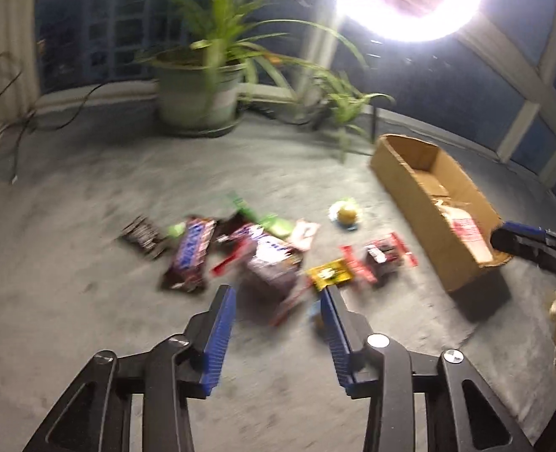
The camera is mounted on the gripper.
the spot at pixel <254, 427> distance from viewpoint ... 14.9 cm
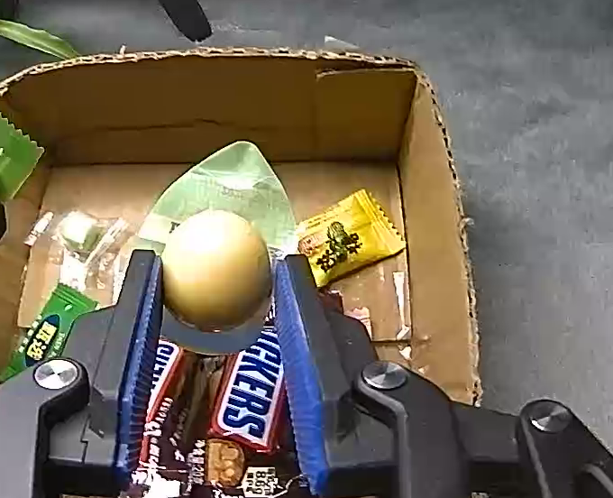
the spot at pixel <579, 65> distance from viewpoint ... 25.0 cm
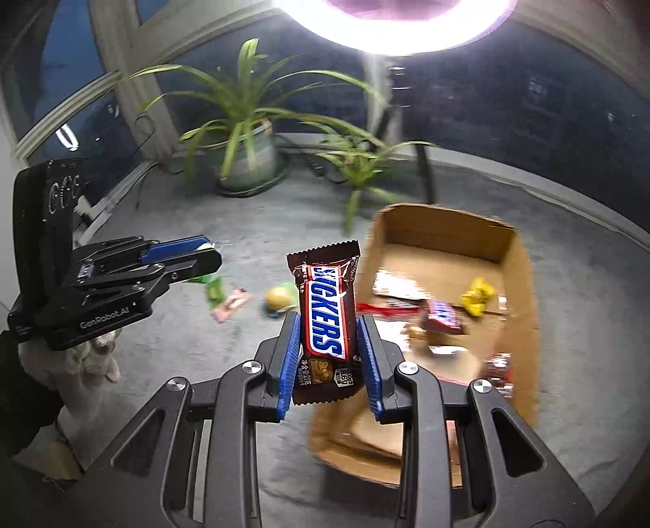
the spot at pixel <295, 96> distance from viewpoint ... 43.8 cm
